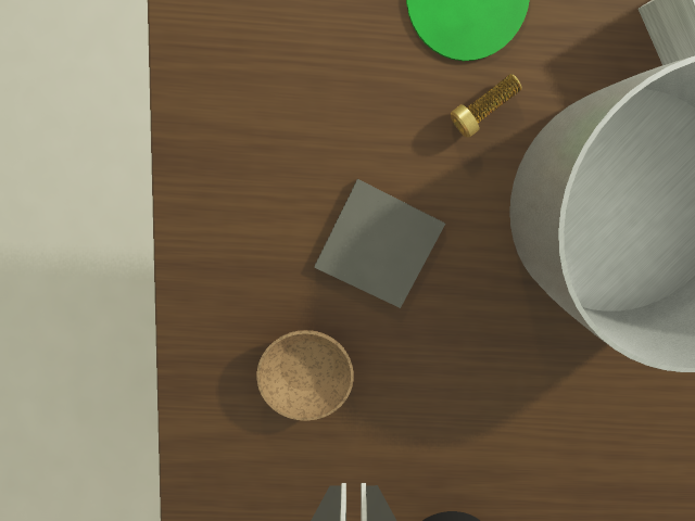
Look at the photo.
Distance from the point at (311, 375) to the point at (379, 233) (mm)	140
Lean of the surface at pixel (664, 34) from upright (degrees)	0
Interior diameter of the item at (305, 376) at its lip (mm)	76
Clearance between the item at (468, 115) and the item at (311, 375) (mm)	196
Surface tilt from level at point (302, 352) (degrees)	0
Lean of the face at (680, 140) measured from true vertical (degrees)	90
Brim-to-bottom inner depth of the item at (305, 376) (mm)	22
